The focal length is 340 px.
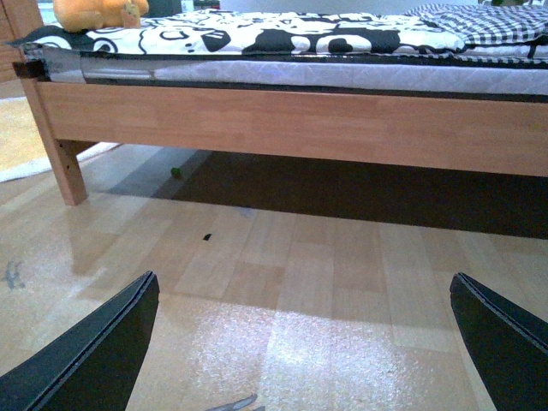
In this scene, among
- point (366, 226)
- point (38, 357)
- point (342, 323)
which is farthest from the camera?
point (366, 226)

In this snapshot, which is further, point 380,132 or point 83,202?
point 83,202

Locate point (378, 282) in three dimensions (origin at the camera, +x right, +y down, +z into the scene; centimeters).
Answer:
(25.8, 18.3, 84.7)

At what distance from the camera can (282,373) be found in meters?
0.633

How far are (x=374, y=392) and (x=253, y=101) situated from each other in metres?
0.699

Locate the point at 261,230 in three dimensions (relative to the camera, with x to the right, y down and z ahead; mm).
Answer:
(-38, 64, 1031)

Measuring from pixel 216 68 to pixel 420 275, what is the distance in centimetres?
74.3

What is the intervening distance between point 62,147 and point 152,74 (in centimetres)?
41.6

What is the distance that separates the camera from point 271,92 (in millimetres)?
854

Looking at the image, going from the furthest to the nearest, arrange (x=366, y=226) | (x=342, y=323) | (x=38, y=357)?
1. (x=366, y=226)
2. (x=342, y=323)
3. (x=38, y=357)

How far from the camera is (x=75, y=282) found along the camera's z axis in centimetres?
84.7

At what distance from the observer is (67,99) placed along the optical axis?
966mm

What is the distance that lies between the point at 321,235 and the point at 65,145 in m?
0.855

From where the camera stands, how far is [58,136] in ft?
3.376

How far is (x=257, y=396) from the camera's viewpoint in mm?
593

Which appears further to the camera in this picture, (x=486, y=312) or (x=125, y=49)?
(x=125, y=49)

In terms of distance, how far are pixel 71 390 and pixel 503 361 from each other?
0.312 ft

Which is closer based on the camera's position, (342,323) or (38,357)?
(38,357)

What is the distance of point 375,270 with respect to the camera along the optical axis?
2.906 feet

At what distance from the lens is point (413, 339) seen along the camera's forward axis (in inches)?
27.50

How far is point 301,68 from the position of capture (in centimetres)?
82.8

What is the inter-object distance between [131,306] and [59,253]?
1.036 meters

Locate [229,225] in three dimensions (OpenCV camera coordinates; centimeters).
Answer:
(-13.9, 4.9, 105.1)
